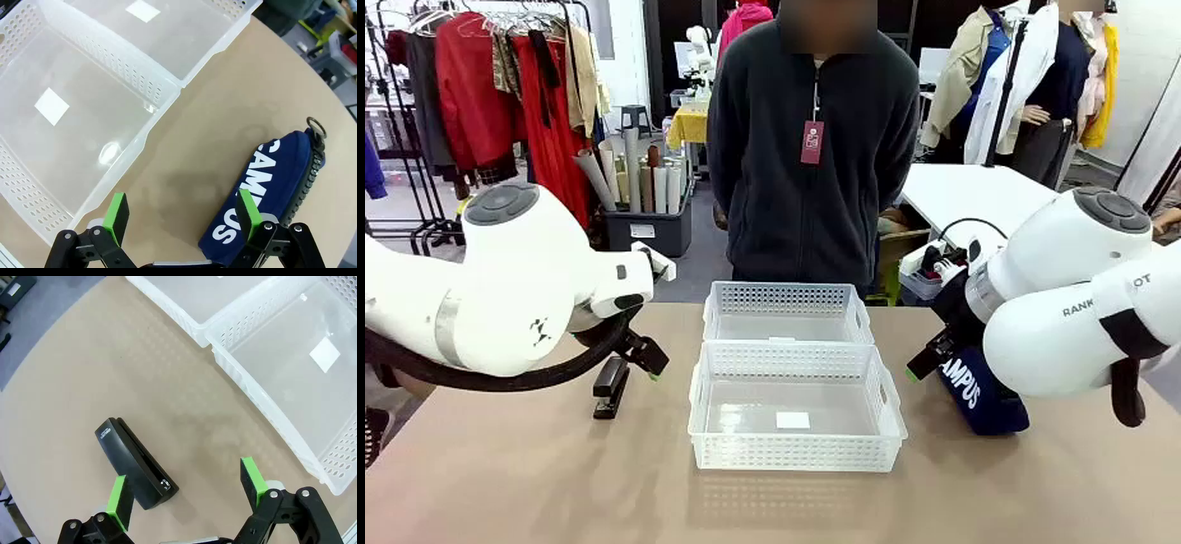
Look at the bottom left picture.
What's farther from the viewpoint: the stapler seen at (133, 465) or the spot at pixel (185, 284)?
spot at pixel (185, 284)
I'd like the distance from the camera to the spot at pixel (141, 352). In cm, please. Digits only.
26.7
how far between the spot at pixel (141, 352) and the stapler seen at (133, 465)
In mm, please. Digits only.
153
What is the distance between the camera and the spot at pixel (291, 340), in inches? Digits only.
9.3
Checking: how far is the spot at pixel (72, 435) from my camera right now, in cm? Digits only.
26.9
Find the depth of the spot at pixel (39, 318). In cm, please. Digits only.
140.4
